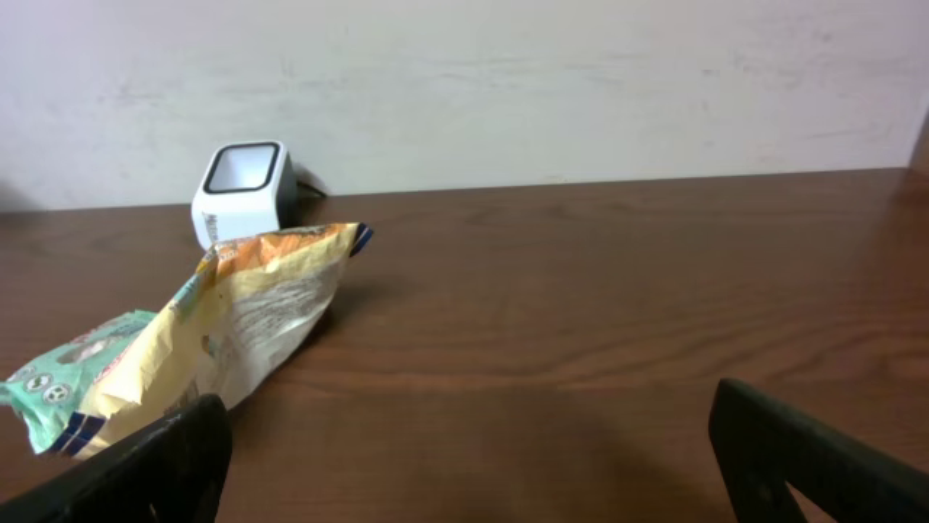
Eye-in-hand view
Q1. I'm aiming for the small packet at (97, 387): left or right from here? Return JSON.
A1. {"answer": "left"}

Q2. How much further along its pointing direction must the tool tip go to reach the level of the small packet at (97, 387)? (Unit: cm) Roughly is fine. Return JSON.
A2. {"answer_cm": 11}

